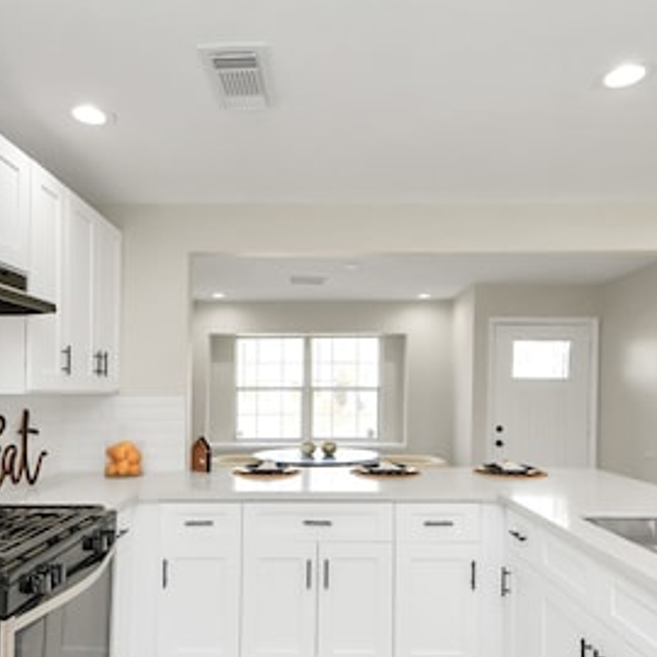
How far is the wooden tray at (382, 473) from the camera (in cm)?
343.6
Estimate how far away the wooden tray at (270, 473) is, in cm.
341.2
